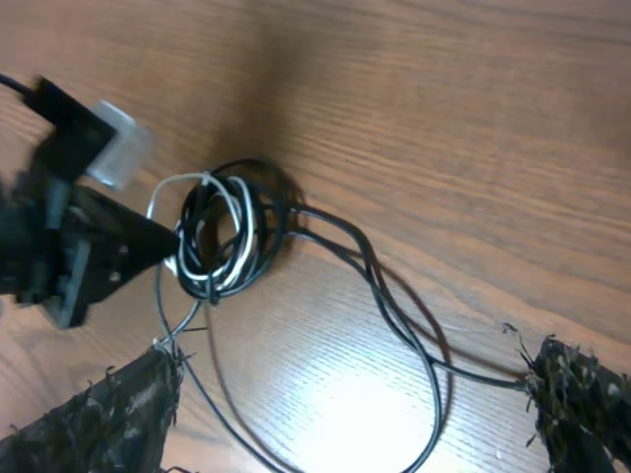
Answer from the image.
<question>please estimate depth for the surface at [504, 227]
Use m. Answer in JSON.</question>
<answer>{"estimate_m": 0.280}</answer>
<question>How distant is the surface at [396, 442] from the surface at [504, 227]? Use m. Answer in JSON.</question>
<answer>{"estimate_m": 0.171}</answer>
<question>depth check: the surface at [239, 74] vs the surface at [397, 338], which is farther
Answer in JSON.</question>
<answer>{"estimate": "surface at [239, 74]"}</answer>
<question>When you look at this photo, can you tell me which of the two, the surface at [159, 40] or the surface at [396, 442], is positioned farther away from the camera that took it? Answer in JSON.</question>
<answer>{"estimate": "surface at [159, 40]"}</answer>
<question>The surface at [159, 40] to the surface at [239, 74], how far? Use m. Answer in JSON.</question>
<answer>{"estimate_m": 0.118}</answer>
